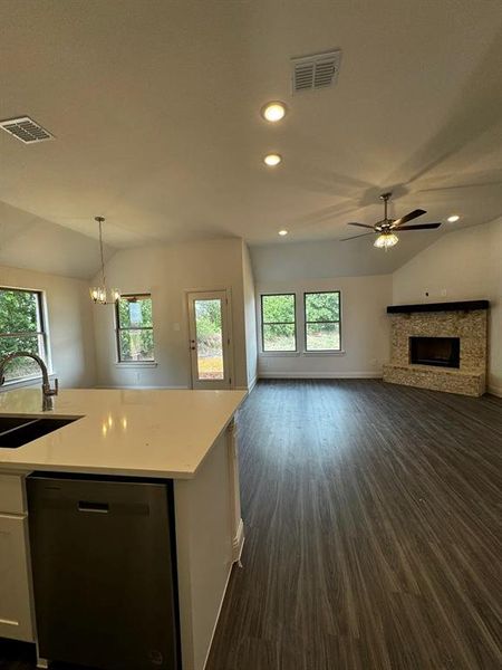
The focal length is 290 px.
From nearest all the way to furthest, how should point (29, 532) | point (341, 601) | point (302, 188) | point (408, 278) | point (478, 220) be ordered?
point (29, 532) → point (341, 601) → point (302, 188) → point (478, 220) → point (408, 278)

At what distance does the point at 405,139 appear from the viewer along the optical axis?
101 inches

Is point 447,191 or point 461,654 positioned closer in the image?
point 461,654

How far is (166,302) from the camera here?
19.1 feet

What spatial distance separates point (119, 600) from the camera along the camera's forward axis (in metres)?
1.13

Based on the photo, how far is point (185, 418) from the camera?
1.57m

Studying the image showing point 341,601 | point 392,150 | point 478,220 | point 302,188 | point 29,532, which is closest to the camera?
point 29,532

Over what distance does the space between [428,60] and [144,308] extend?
5.51 metres

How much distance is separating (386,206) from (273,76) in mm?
2742

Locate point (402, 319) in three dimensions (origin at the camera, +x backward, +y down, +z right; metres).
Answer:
(-6.28, -0.32, 3.22)

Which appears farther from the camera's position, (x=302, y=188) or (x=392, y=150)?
(x=302, y=188)

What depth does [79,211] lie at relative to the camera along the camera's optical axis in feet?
13.0

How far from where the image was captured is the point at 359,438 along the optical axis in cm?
350

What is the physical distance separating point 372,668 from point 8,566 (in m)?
1.57

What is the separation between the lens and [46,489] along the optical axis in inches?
44.9

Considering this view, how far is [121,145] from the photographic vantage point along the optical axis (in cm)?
250

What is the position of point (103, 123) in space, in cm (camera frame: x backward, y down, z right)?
(-221, -159, -111)

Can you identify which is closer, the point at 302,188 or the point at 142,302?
the point at 302,188

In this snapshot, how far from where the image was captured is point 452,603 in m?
1.50

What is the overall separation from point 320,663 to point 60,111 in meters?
3.50

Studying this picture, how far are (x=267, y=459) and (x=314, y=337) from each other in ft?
14.1

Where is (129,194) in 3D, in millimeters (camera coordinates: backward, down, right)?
(-3506, -1667, -1441)

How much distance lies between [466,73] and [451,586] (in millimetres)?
3051
